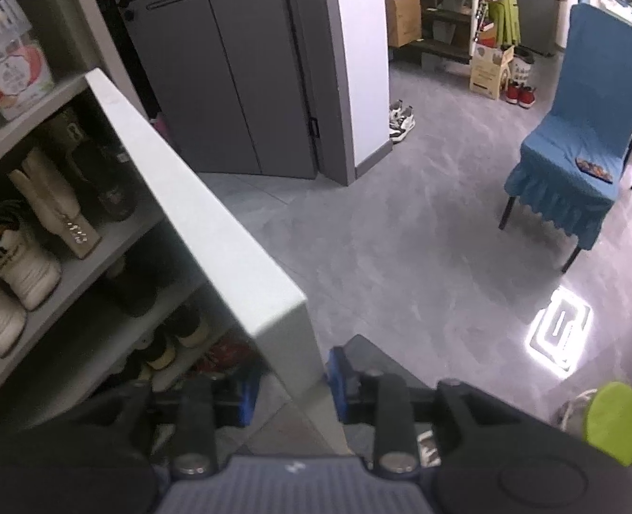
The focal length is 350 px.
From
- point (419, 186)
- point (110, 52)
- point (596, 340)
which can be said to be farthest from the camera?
point (419, 186)

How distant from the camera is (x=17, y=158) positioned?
0.341 metres

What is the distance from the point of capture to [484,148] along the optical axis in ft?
5.403

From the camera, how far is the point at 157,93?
135.3 cm

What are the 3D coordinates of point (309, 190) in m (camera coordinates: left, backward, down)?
(0.027, -1.600, -0.304)

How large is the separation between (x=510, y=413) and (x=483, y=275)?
126.5 centimetres

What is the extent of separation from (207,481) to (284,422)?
38.25 inches

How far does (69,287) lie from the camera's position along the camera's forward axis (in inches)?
17.13

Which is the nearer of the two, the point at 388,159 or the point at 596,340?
the point at 596,340

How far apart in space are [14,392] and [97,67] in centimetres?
63.6

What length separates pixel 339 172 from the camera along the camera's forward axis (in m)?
1.531

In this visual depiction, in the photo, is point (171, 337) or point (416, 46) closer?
point (171, 337)

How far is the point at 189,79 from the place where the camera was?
1.265 m

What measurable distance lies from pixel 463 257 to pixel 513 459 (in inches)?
51.78

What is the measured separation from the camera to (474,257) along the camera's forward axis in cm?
125.6

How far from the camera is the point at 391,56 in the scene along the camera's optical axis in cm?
234.7

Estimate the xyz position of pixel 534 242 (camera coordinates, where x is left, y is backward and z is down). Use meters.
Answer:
(-0.899, -1.250, -0.072)
